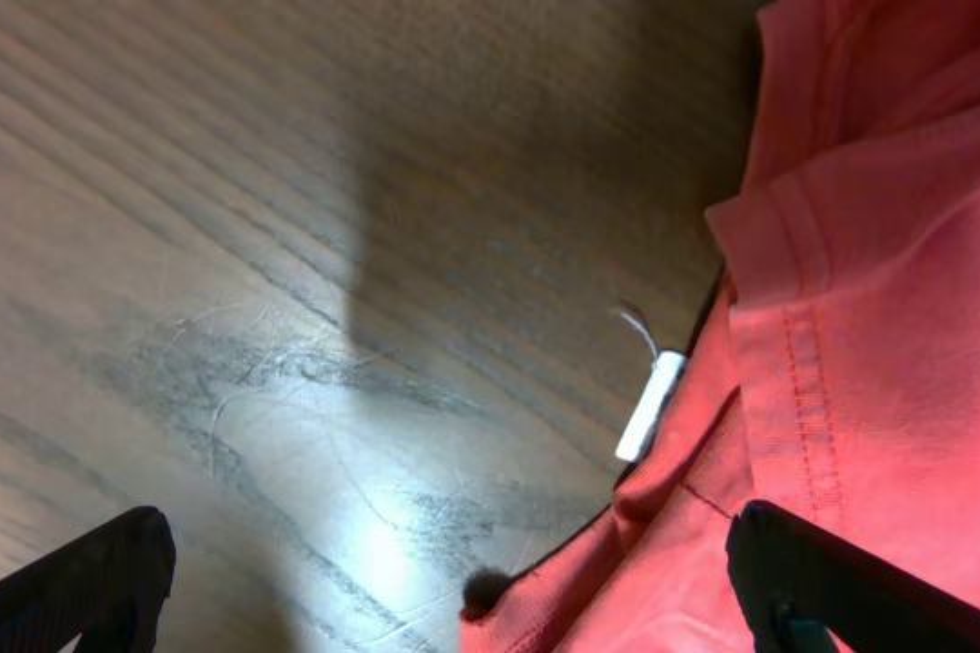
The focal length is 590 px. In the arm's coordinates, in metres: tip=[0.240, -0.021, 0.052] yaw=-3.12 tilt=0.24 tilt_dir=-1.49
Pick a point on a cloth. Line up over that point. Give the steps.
Cloth: pixel (848, 416)
Going straight down, the gripper lands at: (451, 401)
Offset right in the picture: about 0.099 m
Offset up in the picture: about 0.001 m
Picture right, in the arm's axes = (cos(yaw), sin(yaw)) = (cos(-3.12), sin(-3.12)) = (-1.000, -0.022)
Picture up, in the arm's axes = (-sin(yaw), cos(yaw)) = (0.022, -1.000)
Move = offset right * picture right + offset up * picture up = 0.099 * (-1.000, -0.022) + 0.001 * (0.022, -1.000) = (-0.099, -0.003) m
New position = tip + move = (0.240, -0.021) + (-0.099, -0.003) = (0.141, -0.024) m
Distance to move = sqrt((-0.099)^2 + (-0.003)^2) = 0.099 m
Lined up before the move (within 0.02 m)? 0.099 >= 0.02, so no
